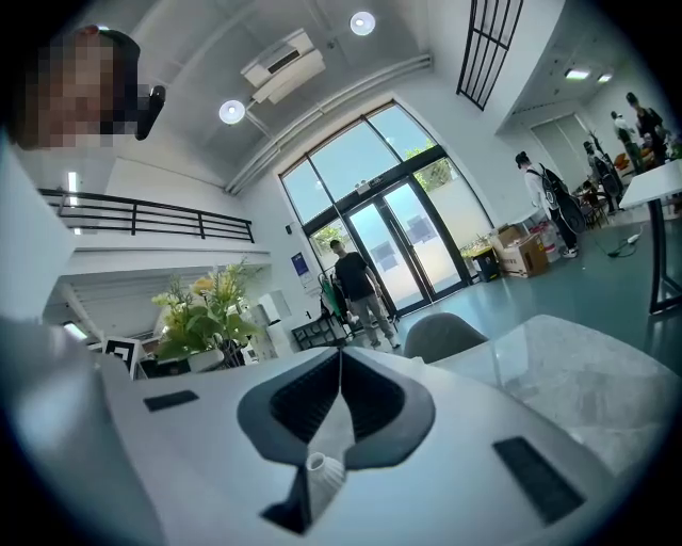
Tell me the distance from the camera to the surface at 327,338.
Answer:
3.11 meters
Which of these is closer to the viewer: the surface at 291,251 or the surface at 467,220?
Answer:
the surface at 467,220
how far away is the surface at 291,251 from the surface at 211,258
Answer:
1.63 meters
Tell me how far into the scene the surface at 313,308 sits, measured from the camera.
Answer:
3.36 meters
